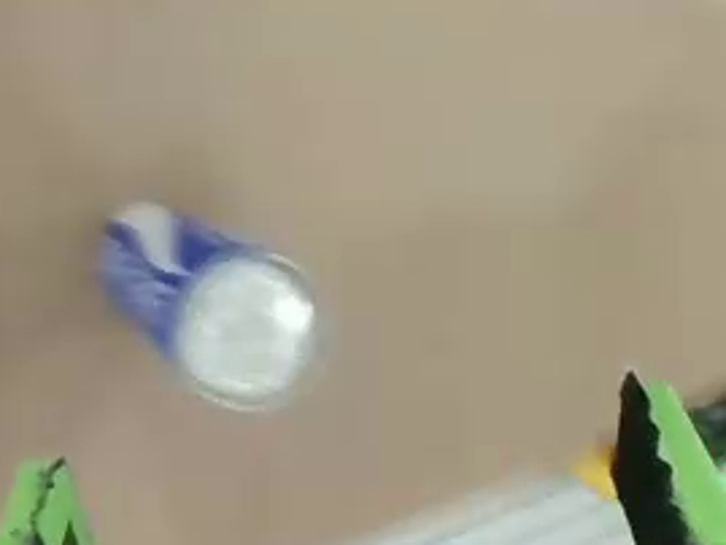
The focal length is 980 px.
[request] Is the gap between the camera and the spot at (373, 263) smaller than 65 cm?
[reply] Yes.
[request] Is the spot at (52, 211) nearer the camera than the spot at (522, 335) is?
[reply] Yes.
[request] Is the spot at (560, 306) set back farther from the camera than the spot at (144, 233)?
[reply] Yes.
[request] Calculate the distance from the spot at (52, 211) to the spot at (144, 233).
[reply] Straight line: 4.1 cm.
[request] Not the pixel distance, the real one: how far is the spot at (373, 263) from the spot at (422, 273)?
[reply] The distance is about 2.9 cm.
